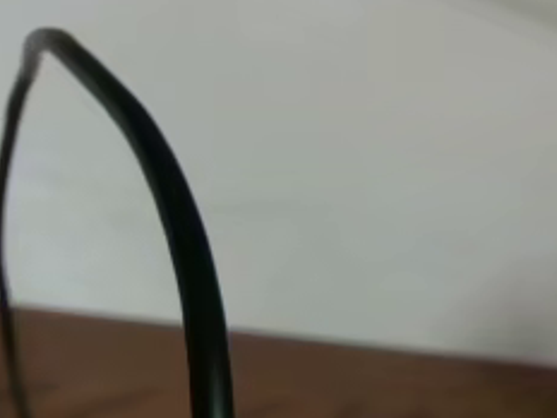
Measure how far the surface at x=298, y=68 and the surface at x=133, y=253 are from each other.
Best guess: 193 millimeters.

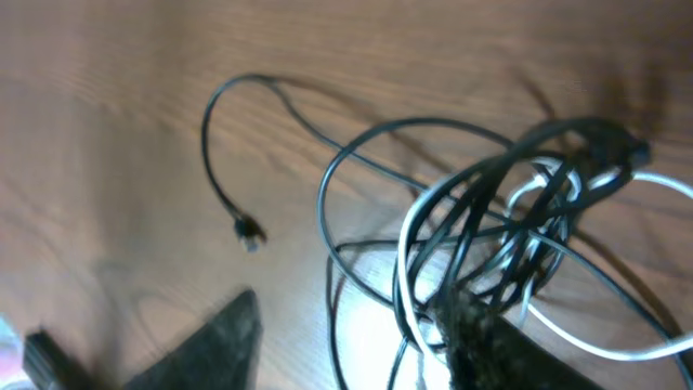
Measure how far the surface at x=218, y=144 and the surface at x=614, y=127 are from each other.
Best guess: 316 millimeters.

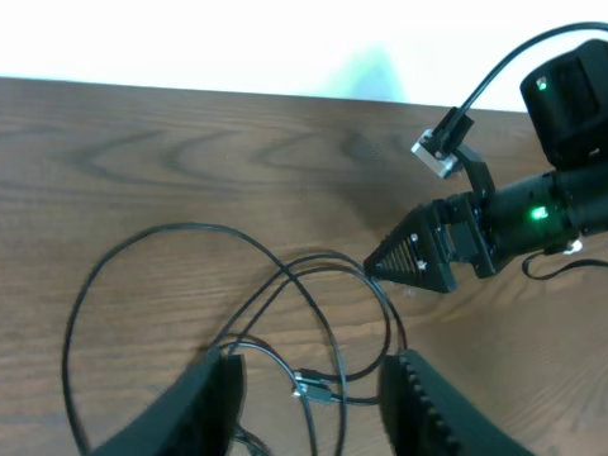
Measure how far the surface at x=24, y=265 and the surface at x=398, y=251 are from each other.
Best guess: 327 millimeters.

